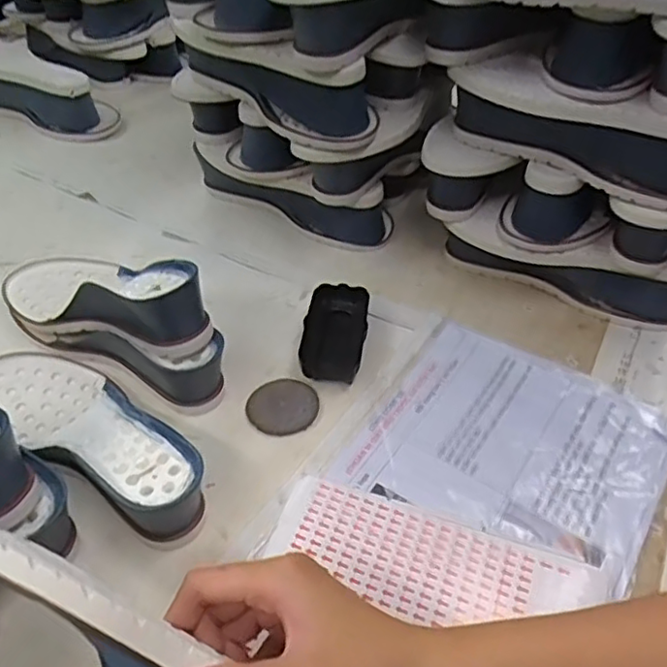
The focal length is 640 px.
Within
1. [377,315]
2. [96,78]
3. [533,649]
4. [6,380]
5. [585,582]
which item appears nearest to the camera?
[533,649]

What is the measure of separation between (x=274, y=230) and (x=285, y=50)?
207 millimetres

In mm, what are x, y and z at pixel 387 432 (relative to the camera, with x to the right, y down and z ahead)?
(42, 78, 499)

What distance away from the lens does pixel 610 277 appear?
0.573m

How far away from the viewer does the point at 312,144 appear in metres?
0.565

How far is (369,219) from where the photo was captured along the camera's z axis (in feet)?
2.150

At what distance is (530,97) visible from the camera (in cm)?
49.3

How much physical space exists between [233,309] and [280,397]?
0.130m

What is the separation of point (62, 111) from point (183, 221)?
28.7 cm

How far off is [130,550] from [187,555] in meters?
0.039

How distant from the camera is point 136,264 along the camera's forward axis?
0.665 m

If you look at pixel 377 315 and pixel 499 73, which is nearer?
pixel 499 73

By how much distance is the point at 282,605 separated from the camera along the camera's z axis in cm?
30.5

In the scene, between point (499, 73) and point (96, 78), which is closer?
point (499, 73)

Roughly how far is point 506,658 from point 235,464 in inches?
9.35

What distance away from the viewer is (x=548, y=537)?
1.432 ft

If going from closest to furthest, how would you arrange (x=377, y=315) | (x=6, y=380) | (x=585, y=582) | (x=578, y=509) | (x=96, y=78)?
(x=585, y=582), (x=578, y=509), (x=6, y=380), (x=377, y=315), (x=96, y=78)

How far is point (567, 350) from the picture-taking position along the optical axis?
1.897ft

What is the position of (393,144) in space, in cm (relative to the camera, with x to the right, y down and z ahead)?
(5.4, -17.0, 57.5)

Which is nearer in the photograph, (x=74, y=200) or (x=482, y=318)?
(x=482, y=318)

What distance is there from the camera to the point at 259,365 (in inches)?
21.66

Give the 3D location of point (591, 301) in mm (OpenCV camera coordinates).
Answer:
(245, -30, 604)

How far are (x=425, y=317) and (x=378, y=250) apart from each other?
4.73 inches
